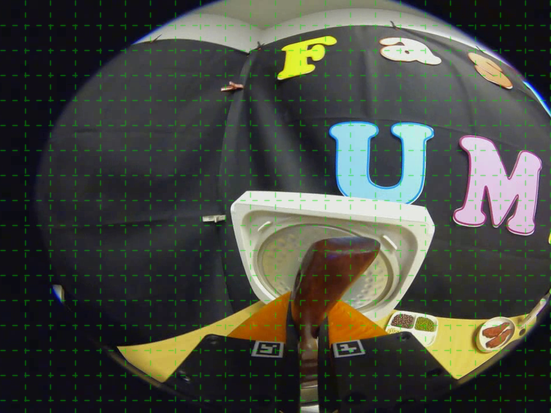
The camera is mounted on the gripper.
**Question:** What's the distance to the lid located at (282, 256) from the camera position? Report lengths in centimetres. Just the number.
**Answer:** 23.7

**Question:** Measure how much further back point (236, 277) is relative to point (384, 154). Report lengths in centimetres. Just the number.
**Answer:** 41.9

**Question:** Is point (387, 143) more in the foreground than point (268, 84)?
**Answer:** yes

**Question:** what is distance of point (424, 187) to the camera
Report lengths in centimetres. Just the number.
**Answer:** 39.3

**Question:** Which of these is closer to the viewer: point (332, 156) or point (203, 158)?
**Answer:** point (332, 156)

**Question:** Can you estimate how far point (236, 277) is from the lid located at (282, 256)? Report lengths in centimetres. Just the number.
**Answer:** 77.2

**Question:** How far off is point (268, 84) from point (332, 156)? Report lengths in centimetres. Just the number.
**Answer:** 49.6

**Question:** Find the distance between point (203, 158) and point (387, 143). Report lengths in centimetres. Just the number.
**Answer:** 78.1

